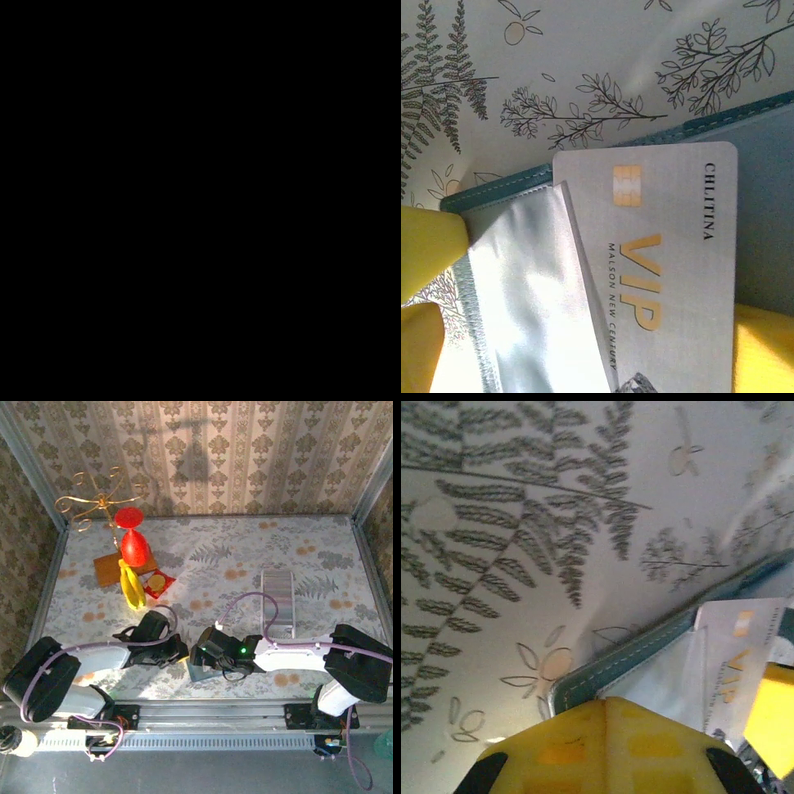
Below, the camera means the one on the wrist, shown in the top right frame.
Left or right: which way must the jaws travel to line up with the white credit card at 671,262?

right

